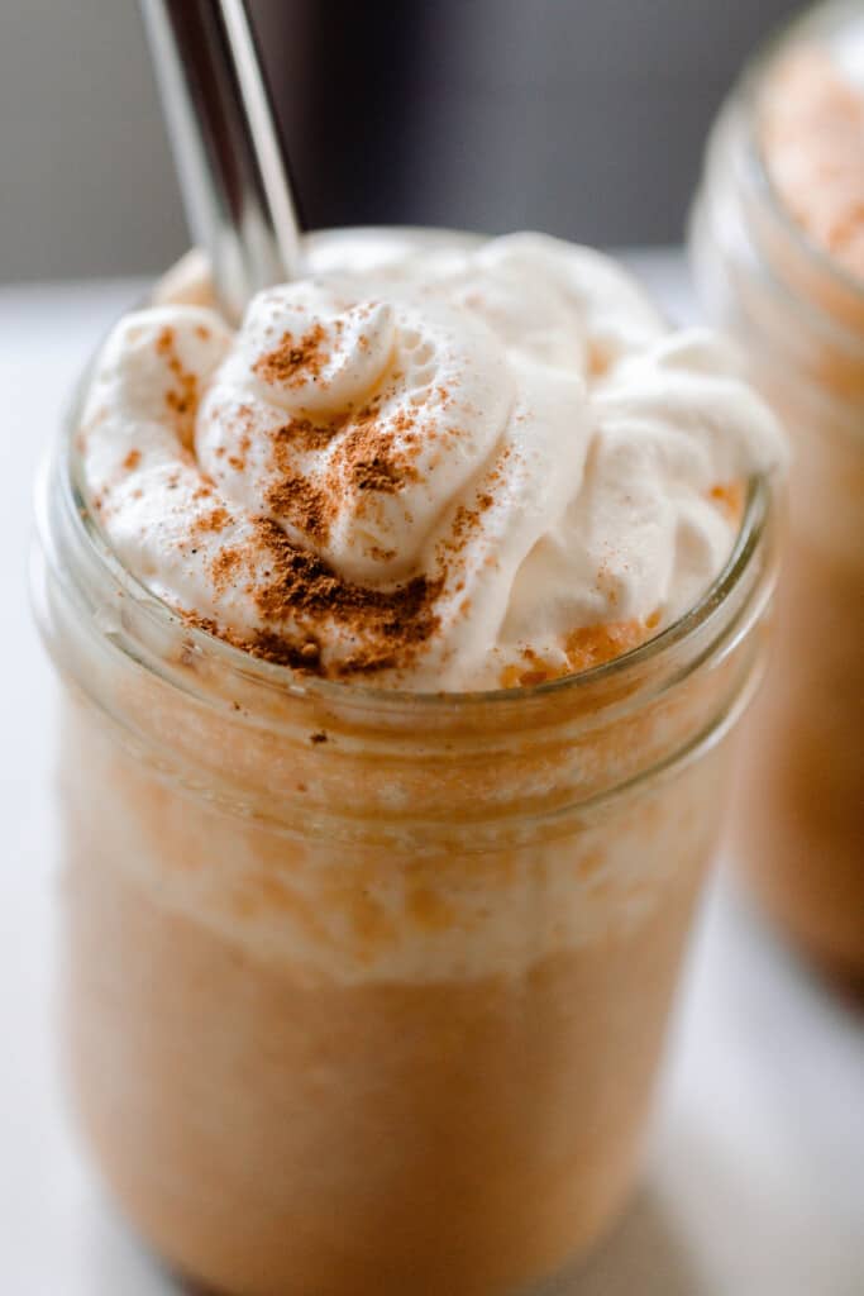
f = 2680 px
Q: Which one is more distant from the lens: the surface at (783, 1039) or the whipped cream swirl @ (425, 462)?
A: The surface at (783, 1039)
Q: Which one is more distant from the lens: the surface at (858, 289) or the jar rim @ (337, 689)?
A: The surface at (858, 289)
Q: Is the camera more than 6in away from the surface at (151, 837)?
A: Yes
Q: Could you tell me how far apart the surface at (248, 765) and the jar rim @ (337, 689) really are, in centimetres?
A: Around 1.5cm
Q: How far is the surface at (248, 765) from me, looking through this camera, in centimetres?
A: Around 26.2cm
